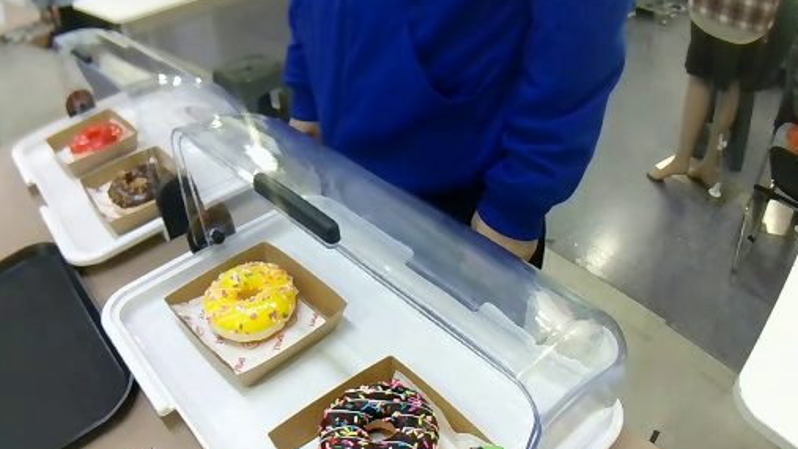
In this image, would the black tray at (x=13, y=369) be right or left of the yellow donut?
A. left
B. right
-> A.
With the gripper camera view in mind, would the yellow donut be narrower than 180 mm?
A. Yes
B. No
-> A.
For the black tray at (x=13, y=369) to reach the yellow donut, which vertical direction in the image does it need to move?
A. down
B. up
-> B.
